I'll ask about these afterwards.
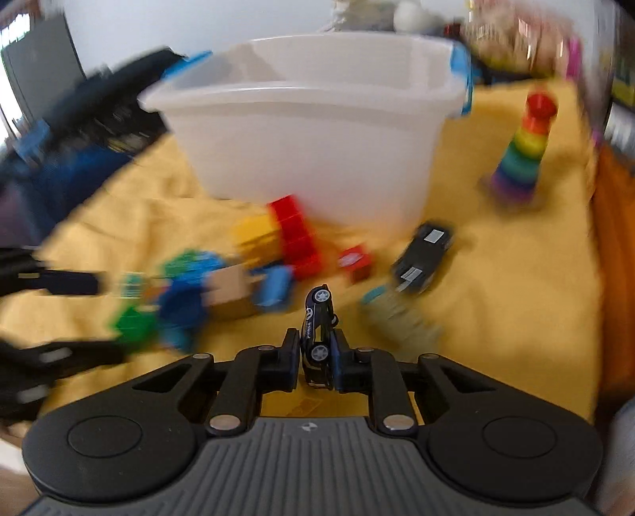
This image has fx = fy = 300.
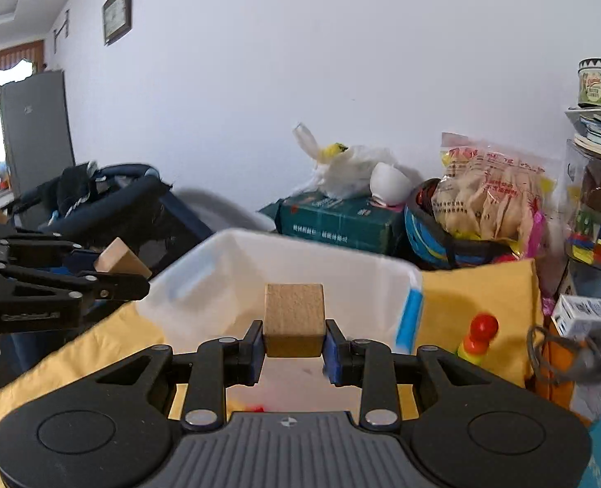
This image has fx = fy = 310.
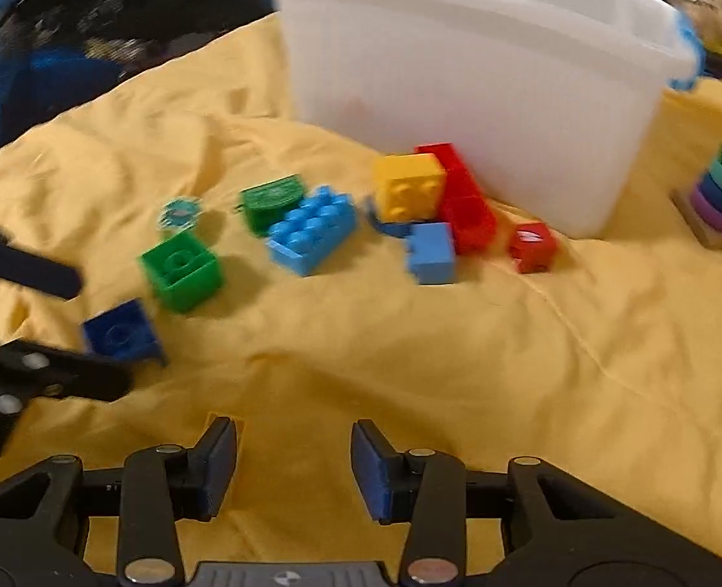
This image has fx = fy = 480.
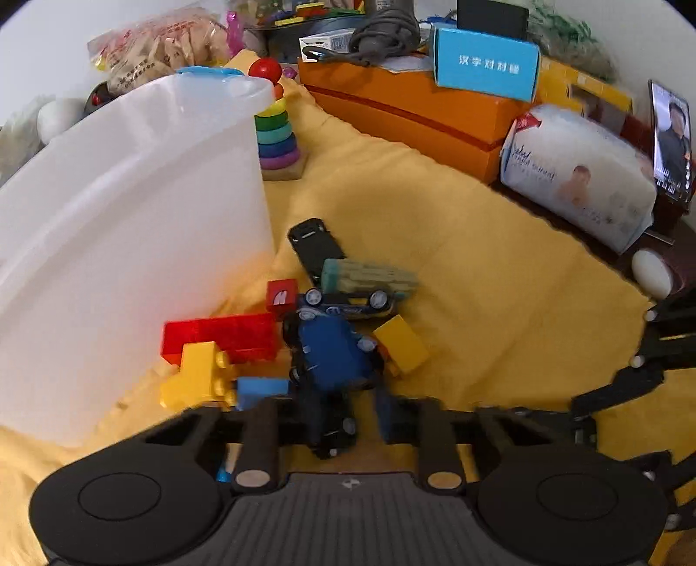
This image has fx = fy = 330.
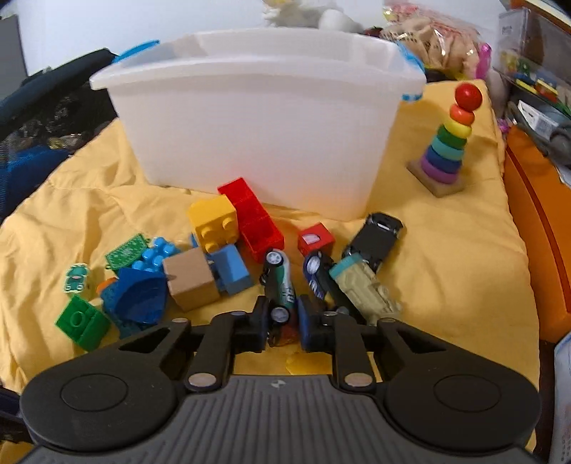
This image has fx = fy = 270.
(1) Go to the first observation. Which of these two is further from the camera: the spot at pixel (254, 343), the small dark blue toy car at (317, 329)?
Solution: the spot at pixel (254, 343)
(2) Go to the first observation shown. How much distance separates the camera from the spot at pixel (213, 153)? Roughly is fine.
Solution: 234 mm
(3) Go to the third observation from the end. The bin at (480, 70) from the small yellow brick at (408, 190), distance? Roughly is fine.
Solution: 78 mm
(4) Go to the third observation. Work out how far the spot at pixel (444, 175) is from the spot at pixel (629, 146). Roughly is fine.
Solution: 104 mm
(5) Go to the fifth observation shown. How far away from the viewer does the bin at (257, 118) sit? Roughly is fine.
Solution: 161 mm
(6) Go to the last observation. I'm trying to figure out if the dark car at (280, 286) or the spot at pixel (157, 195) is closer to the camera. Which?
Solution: the dark car at (280, 286)
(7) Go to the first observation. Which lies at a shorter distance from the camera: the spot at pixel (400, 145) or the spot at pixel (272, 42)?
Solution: the spot at pixel (400, 145)
